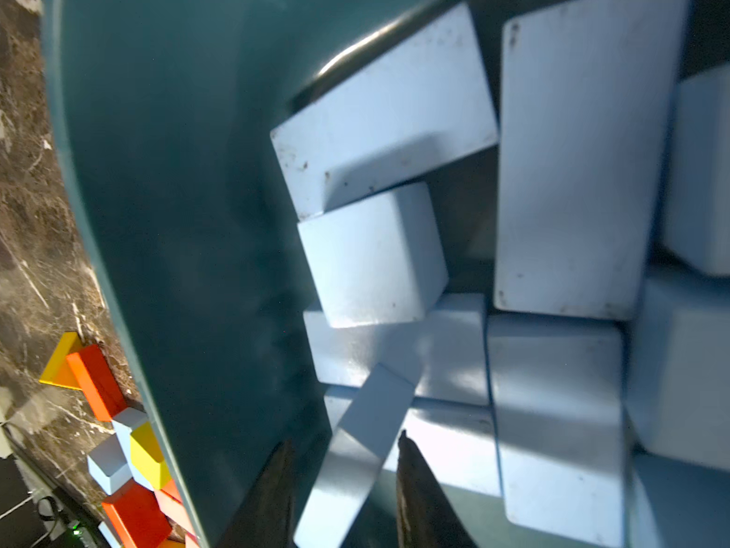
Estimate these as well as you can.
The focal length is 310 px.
**Question:** Relative move from jaws to the pale blue block at (554, 358)? A rough figure will do.
**Answer:** 0.05m to the right, 0.04m up and 0.00m back.

